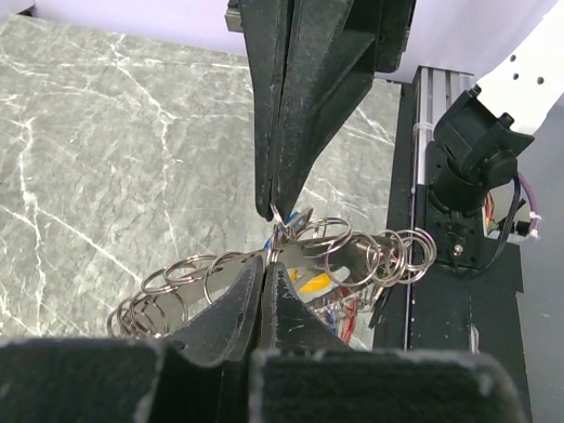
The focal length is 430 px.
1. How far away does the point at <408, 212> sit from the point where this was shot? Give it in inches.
About 21.1in
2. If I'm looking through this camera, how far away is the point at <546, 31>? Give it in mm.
About 375mm
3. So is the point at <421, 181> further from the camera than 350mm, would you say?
Yep
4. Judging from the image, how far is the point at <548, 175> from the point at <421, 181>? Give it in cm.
About 18.3cm
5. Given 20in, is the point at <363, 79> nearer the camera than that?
Yep
